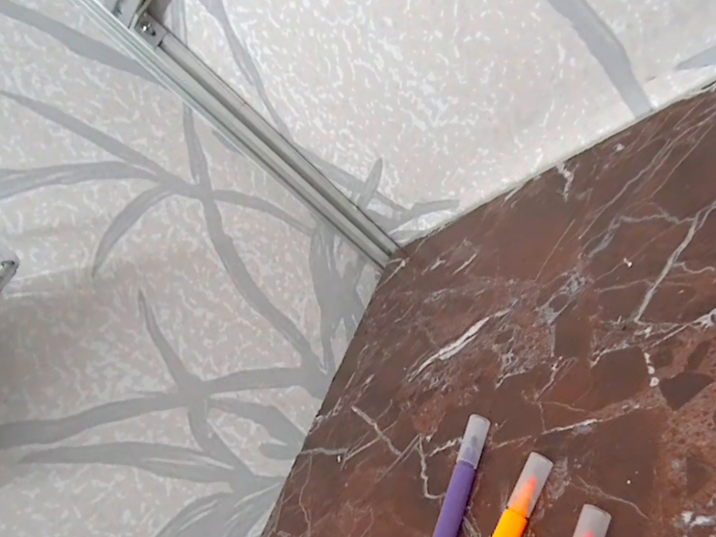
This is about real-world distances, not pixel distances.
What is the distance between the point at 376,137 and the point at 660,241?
400 millimetres

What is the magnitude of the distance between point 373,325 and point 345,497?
0.764 feet

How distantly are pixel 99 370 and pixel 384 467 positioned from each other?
0.330 metres

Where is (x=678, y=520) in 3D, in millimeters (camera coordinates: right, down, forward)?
(159, 116, 293)

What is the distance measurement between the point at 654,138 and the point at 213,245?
49.1 centimetres

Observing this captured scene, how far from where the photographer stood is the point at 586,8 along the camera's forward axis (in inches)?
22.20

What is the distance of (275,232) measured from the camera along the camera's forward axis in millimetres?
840

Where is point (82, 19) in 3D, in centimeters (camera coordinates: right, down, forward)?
(-29.1, -23.8, 78.3)

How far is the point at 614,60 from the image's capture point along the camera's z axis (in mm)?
580

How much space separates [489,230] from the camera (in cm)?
66.2

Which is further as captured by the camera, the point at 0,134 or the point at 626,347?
the point at 0,134

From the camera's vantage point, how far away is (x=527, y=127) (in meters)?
0.669

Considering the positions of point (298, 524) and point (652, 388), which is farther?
point (298, 524)

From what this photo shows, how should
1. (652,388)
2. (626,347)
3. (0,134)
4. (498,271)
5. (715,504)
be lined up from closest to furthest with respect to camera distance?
(715,504) → (652,388) → (626,347) → (498,271) → (0,134)

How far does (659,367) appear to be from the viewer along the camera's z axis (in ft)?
1.204

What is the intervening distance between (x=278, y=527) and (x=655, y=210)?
0.445 m

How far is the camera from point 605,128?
623 millimetres

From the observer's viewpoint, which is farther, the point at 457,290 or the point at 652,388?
the point at 457,290

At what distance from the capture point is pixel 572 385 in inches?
16.49

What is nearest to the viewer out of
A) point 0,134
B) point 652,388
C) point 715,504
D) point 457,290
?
point 715,504

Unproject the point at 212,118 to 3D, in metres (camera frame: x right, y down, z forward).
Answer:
(-0.169, -0.156, 0.833)

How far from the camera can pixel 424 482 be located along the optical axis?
0.483 meters

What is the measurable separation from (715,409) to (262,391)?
1.809 ft
